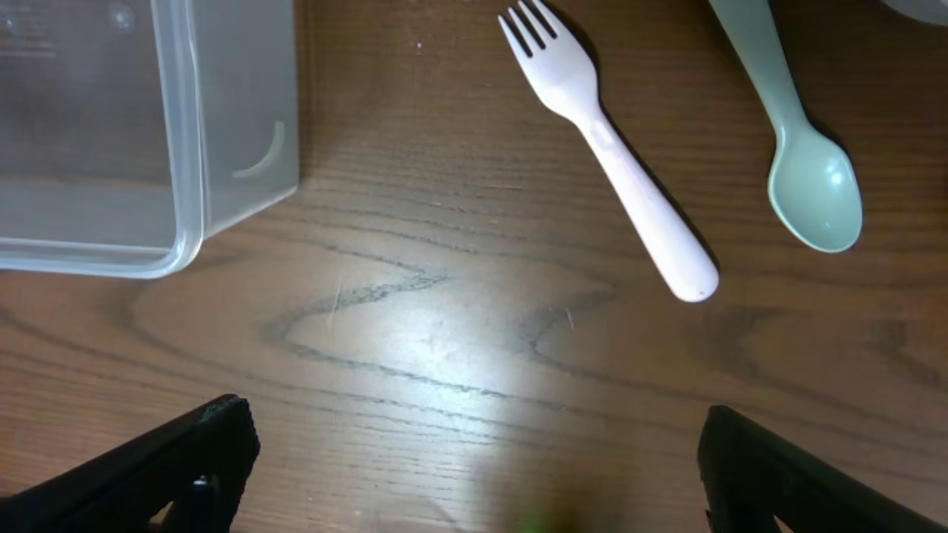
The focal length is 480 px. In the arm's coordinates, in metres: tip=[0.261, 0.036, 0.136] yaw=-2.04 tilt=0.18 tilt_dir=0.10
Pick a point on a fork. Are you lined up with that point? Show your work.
Fork: at (554, 59)
Going straight down, the gripper lands at: (501, 253)
Gap right in the picture ≈ 0.021 m
Gap up in the picture ≈ 0.088 m
Picture right, in the arm's axes = (cos(yaw), sin(yaw)) = (cos(-2.04), sin(-2.04)) = (-0.452, -0.892)
Picture up, in the arm's axes = (-sin(yaw), cos(yaw)) = (0.892, -0.452)
Move = gap right × picture right + gap up × picture up = 0.021 × (-0.452, -0.892) + 0.088 × (0.892, -0.452) = (0.069, -0.059) m
New position = tip + move = (0.261, 0.036) + (0.069, -0.059) = (0.330, -0.023) m
Length of the move = √(0.069² + (-0.059)²) = 0.091 m
Lined up (within 0.02 m)? 0.091 ≥ 0.02, so no
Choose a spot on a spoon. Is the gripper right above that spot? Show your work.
Spoon: at (810, 187)
Going straight down, the gripper lands at: (501, 253)
Gap right in the picture ≈ 0.131 m
Gap up in the picture ≈ 0.037 m
Picture right, in the arm's axes = (cos(yaw), sin(yaw)) = (cos(-2.04), sin(-2.04)) = (-0.452, -0.892)
Picture up, in the arm's axes = (-sin(yaw), cos(yaw)) = (0.892, -0.452)
Move = gap right × picture right + gap up × picture up = 0.131 × (-0.452, -0.892) + 0.037 × (0.892, -0.452) = (-0.026, -0.134) m
New position = tip + move = (0.261, 0.036) + (-0.026, -0.134) = (0.235, -0.098) m
Length of the move = √((-0.026)² + (-0.134)²) = 0.136 m
Lined up (within 0.02 m)? 0.136 ≥ 0.02, so no
